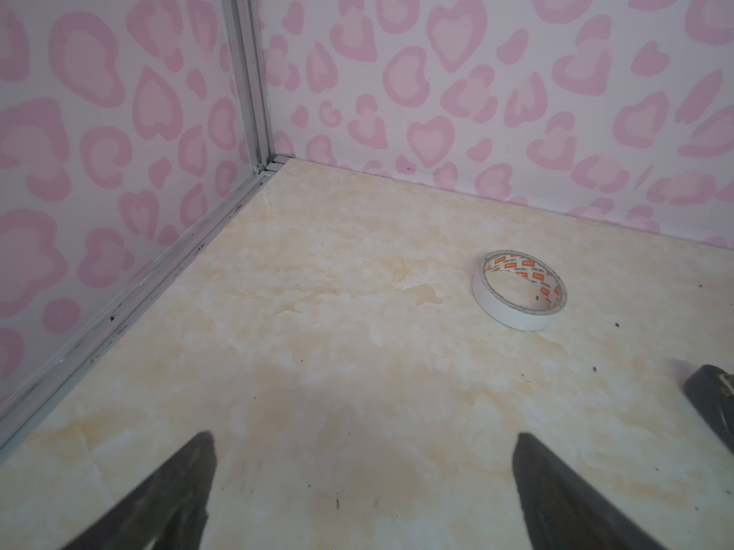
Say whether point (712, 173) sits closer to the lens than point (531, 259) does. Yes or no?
no
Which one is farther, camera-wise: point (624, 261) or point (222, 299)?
point (624, 261)
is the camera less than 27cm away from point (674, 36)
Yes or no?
no
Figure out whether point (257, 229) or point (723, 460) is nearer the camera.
point (723, 460)
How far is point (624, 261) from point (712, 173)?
17cm
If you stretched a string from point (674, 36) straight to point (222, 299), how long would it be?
57cm
